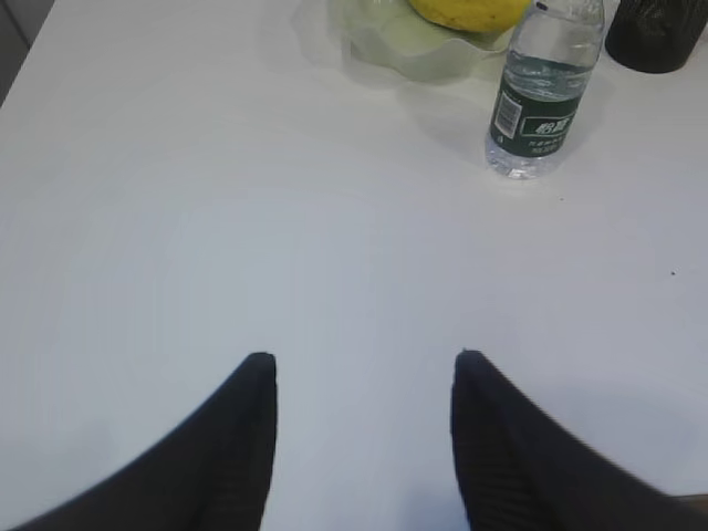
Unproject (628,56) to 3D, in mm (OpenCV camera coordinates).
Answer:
(267, -185, 533)

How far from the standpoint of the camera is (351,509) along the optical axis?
308 millimetres

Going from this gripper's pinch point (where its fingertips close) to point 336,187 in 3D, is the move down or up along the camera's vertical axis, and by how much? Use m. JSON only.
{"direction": "up", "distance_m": 0.082}

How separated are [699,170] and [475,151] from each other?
0.182m

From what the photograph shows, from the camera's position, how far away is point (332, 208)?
1.444ft

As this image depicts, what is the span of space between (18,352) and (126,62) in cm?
31.8

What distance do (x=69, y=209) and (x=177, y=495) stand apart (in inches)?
16.93

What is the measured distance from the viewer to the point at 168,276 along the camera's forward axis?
1.321 feet

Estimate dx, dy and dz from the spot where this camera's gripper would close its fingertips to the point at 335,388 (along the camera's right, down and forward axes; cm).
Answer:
(-1.4, 5.9, 23.0)

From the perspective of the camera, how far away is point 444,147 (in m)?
0.476

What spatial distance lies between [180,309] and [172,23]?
362mm

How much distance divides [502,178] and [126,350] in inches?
12.41

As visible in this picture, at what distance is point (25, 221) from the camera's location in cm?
43.4

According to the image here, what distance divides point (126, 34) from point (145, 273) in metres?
0.317

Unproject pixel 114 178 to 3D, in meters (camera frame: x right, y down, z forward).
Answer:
(-0.201, -0.058, 0.460)

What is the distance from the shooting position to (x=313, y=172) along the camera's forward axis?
1.518 feet

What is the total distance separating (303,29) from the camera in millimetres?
584

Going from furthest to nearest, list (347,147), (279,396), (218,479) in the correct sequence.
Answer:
(347,147) → (279,396) → (218,479)

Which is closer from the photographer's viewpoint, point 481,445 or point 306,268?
point 481,445

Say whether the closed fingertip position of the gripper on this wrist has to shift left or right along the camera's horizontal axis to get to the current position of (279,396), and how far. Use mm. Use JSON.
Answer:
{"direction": "left", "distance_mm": 50}

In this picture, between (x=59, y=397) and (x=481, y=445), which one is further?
(x=59, y=397)

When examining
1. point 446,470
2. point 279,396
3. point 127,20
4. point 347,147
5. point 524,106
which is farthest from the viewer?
point 127,20

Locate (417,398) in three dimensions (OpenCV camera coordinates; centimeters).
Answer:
(4.0, 9.6, 34.5)

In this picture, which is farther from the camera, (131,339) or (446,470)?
(131,339)

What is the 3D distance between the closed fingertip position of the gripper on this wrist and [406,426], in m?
0.230

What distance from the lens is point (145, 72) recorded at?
545mm

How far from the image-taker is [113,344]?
370 mm
